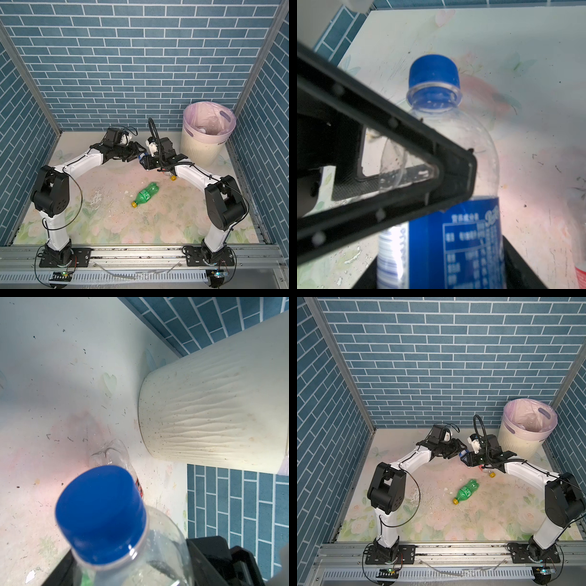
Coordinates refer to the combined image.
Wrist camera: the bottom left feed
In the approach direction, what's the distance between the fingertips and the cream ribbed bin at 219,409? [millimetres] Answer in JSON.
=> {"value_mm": 195}
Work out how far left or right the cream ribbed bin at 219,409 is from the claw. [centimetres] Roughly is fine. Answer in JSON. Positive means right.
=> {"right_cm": 14}
